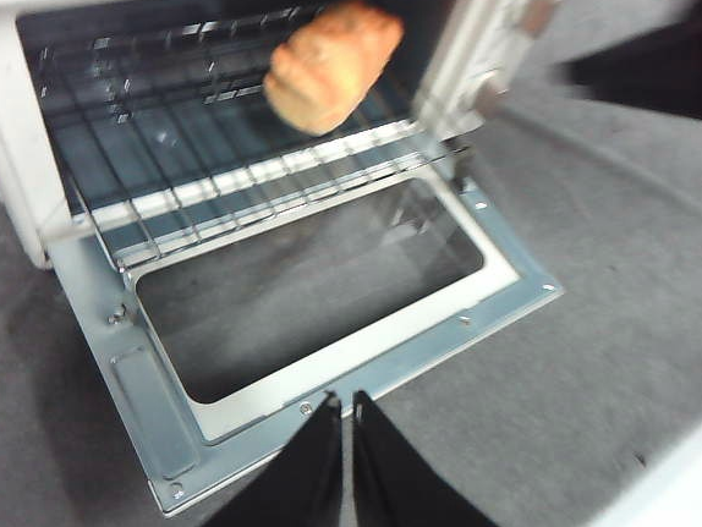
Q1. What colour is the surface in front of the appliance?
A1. Grey

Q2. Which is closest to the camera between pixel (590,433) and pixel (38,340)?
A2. pixel (38,340)

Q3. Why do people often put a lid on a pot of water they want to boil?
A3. The lid keeps heat in, so the water boils sooner.

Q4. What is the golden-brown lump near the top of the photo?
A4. It looks like a piece of bread or a pastry.

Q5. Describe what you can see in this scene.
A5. A small toaster oven stands with its door folded down and a wire rack showing. A golden-brown piece of bread is at the rack. Dark gripper fingers show at the bottom edge, and a blurry dark shape is at the upper right.

